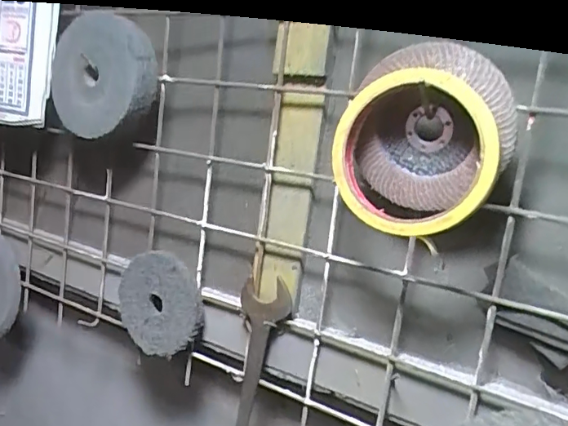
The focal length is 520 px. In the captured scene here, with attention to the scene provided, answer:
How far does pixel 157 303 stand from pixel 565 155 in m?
0.310

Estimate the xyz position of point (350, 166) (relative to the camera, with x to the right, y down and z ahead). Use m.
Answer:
(0.039, -0.028, 0.313)

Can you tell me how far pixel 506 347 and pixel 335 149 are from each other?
0.159 meters

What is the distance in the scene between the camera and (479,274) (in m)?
0.340

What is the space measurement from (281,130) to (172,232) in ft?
0.450

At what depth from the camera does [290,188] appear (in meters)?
0.379

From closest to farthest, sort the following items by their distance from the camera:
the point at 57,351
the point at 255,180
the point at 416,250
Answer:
the point at 416,250 → the point at 255,180 → the point at 57,351

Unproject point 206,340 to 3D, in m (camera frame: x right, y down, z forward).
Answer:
(-0.063, 0.103, 0.416)

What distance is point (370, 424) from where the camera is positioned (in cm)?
35.2

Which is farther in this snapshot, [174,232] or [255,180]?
[174,232]

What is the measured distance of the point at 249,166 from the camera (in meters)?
0.390

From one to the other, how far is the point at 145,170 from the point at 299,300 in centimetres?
18.6

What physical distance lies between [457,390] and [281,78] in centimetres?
24.0

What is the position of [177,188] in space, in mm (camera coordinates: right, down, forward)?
(-90, -20, 437)

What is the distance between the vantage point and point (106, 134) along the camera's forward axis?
1.363 feet

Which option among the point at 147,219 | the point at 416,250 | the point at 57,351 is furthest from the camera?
the point at 57,351

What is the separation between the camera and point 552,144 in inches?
12.38

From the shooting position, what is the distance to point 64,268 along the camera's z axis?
498 mm

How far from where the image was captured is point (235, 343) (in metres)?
0.408

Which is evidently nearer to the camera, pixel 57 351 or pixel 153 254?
pixel 153 254

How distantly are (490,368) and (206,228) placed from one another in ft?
0.721

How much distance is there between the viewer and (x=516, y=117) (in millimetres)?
286

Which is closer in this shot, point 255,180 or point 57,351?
point 255,180
